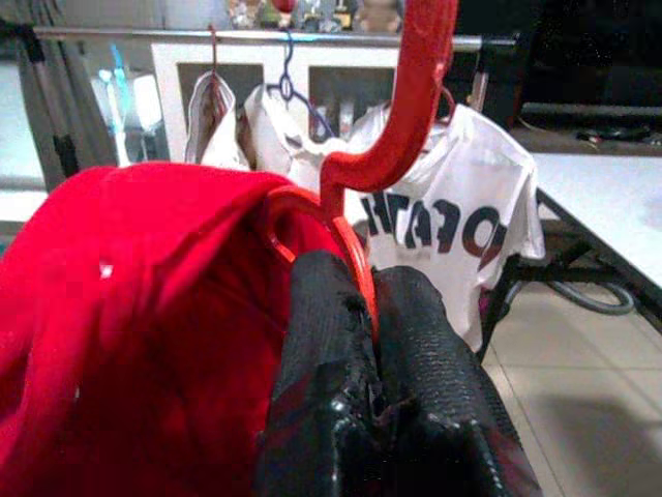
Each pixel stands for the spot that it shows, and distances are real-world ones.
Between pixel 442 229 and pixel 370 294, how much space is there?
634mm

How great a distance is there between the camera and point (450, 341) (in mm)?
66

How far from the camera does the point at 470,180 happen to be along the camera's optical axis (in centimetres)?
64.4

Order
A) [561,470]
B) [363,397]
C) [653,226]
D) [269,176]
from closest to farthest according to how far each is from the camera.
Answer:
[363,397] → [269,176] → [653,226] → [561,470]

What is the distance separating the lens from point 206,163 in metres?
0.56

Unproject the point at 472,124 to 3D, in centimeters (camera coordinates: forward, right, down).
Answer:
(62.2, 21.2, -17.3)

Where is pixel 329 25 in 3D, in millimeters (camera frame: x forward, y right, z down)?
(1110, 0, -573)

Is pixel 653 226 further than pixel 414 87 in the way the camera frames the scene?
Yes

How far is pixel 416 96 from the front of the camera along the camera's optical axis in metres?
0.07

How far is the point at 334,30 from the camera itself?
115.1 centimetres

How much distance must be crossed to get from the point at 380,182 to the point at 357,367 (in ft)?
0.11

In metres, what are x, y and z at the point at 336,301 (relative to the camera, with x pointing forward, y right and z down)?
(0.071, 0.001, 0.010)

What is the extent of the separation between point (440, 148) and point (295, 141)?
22.8cm

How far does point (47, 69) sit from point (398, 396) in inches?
32.49

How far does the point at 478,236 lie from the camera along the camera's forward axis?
653 mm

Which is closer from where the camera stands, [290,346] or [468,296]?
[290,346]

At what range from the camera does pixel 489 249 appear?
644 mm

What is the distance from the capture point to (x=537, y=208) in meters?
0.61

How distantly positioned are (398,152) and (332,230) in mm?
35

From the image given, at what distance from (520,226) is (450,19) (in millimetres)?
609

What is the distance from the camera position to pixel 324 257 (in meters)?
0.09

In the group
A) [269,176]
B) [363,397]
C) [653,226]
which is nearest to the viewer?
[363,397]
